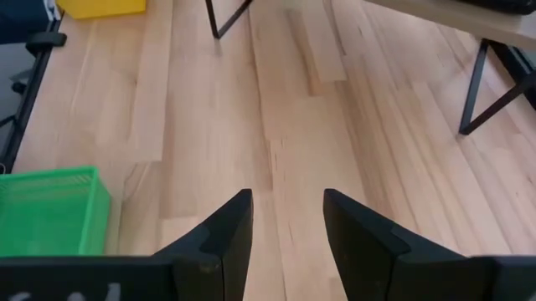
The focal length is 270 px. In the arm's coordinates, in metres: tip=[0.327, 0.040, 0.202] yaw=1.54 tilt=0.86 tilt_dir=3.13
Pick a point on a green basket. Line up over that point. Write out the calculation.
Green basket: at (54, 201)
Going straight down, the gripper lands at: (279, 262)
Error right in the picture ≈ -0.267 m
Error up in the picture ≈ 0.066 m
Picture right, in the arm's axes = (cos(yaw), sin(yaw)) = (cos(1.54), sin(1.54)) = (0.031, 1.000)
Picture up, in the arm's axes = (-sin(yaw), cos(yaw)) = (-1.000, 0.031)
Move = error right × picture right + error up × picture up = -0.267 × (0.031, 1.000) + 0.066 × (-1.000, 0.031) = (-0.074, -0.265) m
Target = tip + move = (0.327, 0.040) + (-0.074, -0.265) = (0.253, -0.225) m
Length of the move = √((-0.074)² + (-0.265)²) = 0.275 m
Lined up before moving (within 0.02 m)? 0.275 ≥ 0.02, so no
